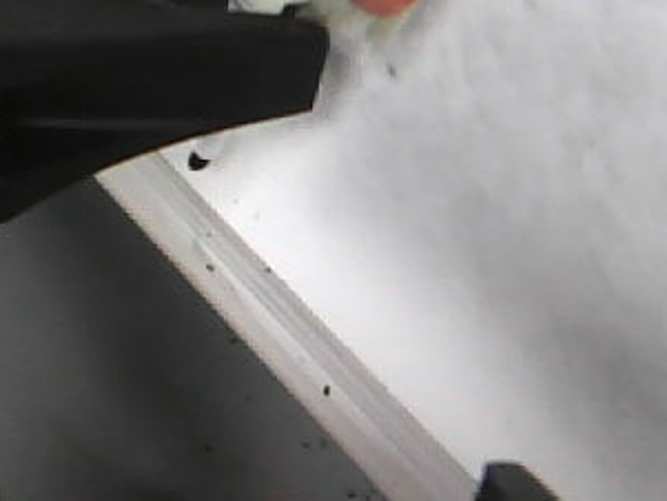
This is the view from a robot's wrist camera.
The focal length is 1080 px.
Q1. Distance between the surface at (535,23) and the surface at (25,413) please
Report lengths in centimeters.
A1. 90.7 cm

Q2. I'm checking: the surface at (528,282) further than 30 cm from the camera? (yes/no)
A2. no

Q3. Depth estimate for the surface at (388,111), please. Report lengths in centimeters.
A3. 23.4 cm

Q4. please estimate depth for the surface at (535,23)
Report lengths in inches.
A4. 8.1 in

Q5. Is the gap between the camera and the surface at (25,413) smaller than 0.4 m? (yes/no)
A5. no

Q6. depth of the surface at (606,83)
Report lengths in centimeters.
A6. 20.0 cm

